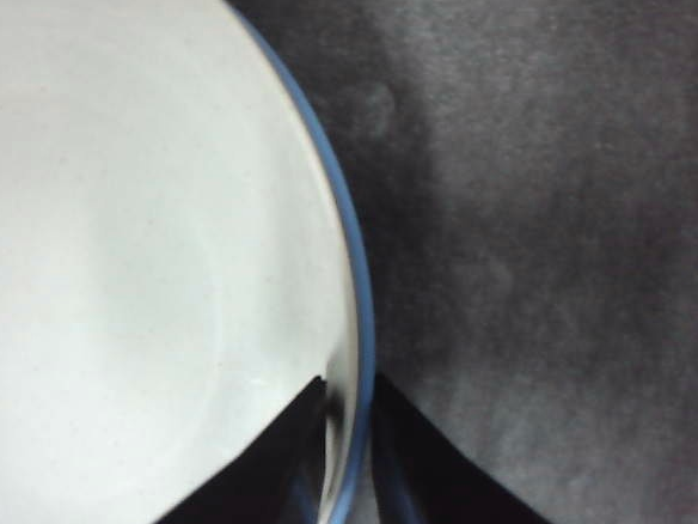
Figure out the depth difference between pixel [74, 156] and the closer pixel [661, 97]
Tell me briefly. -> Depth difference is 35mm.
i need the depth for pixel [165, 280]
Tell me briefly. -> Approximately 149mm.
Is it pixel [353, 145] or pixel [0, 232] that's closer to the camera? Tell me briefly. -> Pretty sure it's pixel [353, 145].
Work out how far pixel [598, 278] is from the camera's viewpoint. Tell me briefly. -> 123mm from the camera.
